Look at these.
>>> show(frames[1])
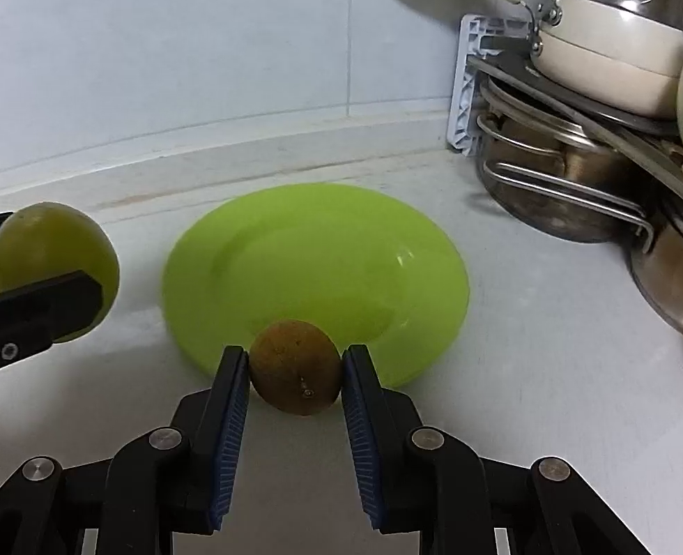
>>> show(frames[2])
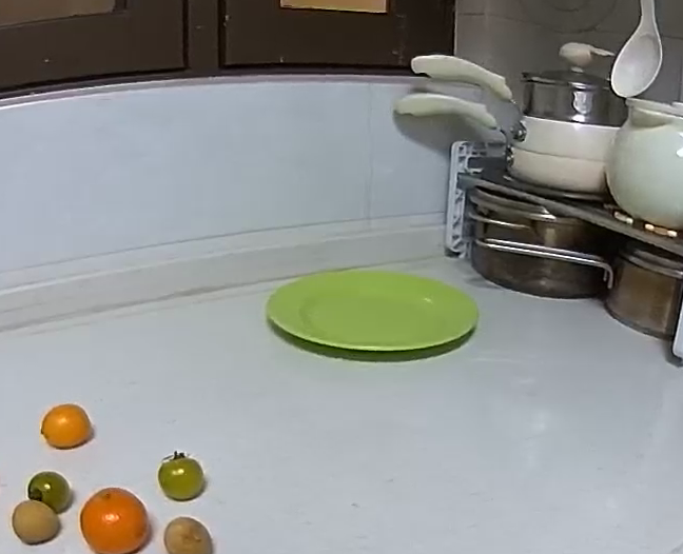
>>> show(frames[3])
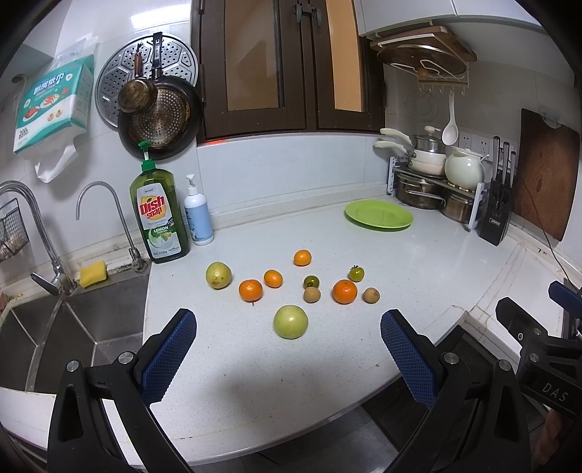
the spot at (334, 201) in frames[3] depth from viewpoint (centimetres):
78.1
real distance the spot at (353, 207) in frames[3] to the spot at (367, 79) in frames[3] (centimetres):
57.0
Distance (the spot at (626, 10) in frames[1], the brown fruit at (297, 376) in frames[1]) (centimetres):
37.2
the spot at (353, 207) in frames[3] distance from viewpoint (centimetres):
70.4
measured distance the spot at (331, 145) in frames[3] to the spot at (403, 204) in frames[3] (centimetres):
36.3
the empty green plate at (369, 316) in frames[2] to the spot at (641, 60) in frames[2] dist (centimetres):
45.7
